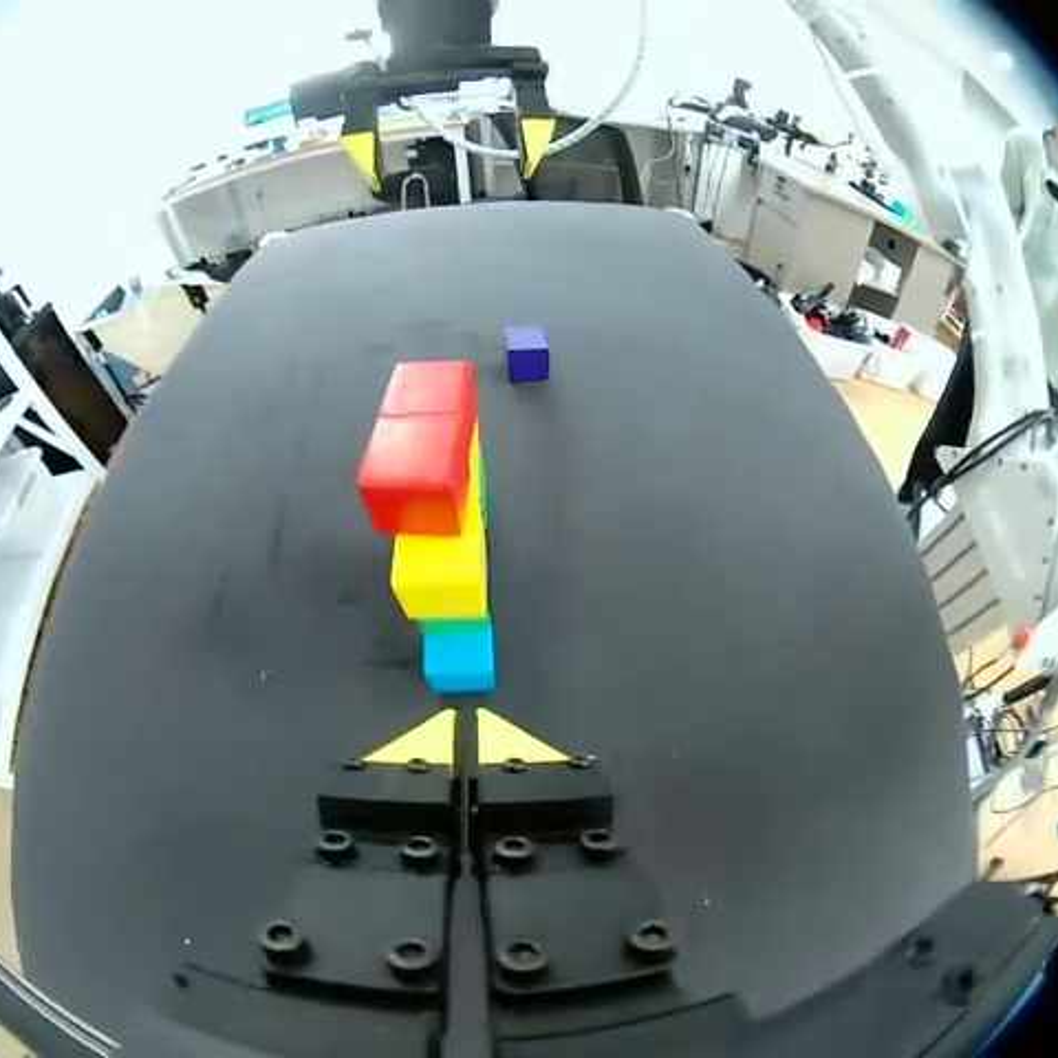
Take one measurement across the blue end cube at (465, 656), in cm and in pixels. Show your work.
Actual size: about 3.0 cm
Opposite edges: (424, 656), (492, 656)
Size in pixels = 492 - 424 = 68 px
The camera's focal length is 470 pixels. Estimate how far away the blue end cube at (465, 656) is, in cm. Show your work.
Distance from the camera = focal length * actual size / size in pixels = 470 * 3.0 / 68 = 20.7 cm
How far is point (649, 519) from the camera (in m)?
0.262
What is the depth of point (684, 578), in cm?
23.9
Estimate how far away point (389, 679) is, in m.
0.227
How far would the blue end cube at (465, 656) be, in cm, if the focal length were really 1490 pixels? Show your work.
Distance from the camera = focal length * actual size / size in pixels = 1490 * 3.0 / 68 = 65.7 cm
